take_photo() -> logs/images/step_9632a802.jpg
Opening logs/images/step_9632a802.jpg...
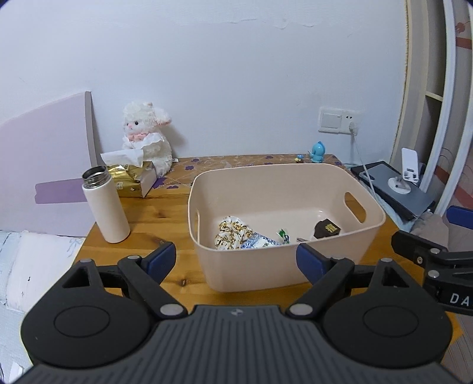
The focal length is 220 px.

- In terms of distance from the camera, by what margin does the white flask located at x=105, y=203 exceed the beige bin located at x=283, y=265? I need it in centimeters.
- approx. 8.1 cm
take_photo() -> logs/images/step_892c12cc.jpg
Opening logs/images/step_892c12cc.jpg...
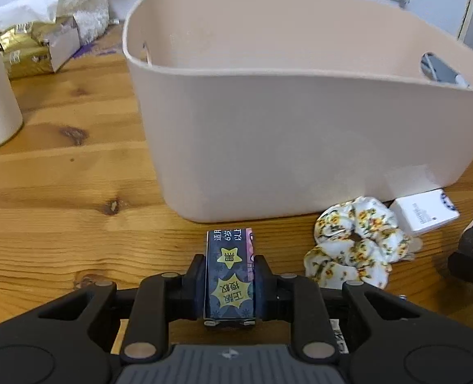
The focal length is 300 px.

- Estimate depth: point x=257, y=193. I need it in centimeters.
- approx. 17.7 cm
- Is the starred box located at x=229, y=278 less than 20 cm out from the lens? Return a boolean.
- true
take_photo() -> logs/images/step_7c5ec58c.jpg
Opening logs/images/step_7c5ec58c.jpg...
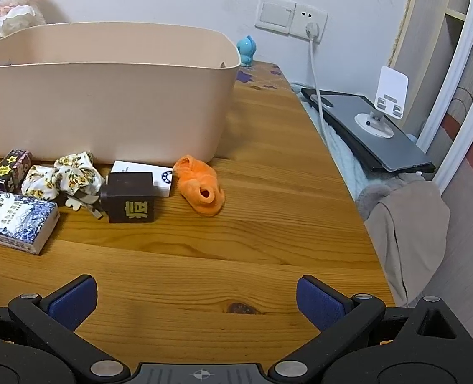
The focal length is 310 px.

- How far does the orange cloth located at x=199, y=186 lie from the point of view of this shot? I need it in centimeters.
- approx. 26.9 cm
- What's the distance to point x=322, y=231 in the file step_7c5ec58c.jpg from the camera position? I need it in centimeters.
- approx. 30.2 cm
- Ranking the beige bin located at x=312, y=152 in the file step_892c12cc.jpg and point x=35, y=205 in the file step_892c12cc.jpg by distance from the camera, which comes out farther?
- point x=35, y=205 in the file step_892c12cc.jpg
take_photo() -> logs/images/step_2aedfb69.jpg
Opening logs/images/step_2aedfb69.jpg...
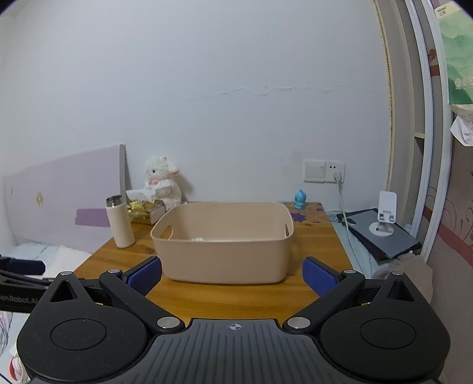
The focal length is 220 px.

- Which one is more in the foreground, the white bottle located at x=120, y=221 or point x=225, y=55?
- the white bottle located at x=120, y=221
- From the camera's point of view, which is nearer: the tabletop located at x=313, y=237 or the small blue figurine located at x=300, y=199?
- the tabletop
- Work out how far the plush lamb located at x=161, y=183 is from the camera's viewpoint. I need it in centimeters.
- approx. 81.9 cm
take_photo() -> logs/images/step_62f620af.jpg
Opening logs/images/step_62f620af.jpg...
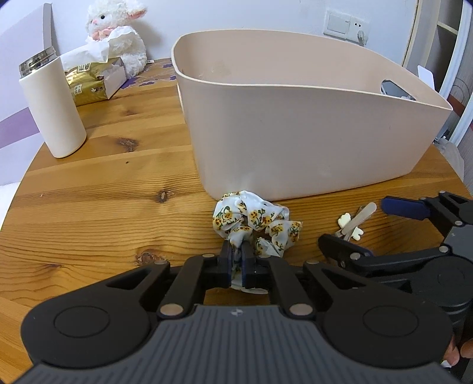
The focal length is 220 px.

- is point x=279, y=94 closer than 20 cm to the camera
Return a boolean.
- true
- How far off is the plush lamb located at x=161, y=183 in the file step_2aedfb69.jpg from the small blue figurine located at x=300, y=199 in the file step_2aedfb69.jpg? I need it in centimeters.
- approx. 53.1 cm
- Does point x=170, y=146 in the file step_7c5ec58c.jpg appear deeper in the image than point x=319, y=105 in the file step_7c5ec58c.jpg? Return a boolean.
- false
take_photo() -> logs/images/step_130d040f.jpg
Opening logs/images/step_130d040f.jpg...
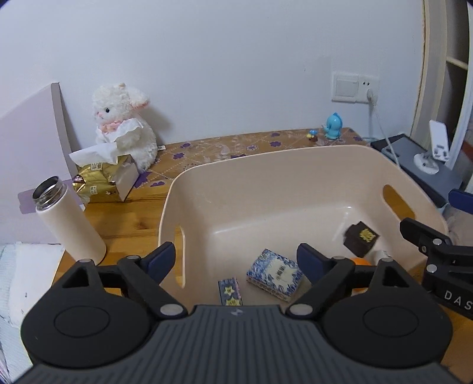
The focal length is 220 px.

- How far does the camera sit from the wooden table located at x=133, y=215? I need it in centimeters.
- approx. 39.1 cm
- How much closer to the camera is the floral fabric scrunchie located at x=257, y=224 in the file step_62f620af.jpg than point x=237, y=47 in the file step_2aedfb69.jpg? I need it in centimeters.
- 53.9 cm
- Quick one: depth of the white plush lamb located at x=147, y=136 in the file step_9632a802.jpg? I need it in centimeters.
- approx. 57.8 cm
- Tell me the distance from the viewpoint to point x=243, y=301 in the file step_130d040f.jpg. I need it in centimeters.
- approx. 25.2 cm
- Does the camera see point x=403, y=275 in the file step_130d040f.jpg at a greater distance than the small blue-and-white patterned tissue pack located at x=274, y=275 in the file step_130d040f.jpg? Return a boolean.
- false
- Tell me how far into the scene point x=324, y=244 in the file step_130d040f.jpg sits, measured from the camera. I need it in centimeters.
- approx. 30.3 cm
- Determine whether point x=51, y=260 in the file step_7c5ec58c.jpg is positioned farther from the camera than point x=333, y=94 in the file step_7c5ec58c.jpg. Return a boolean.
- false
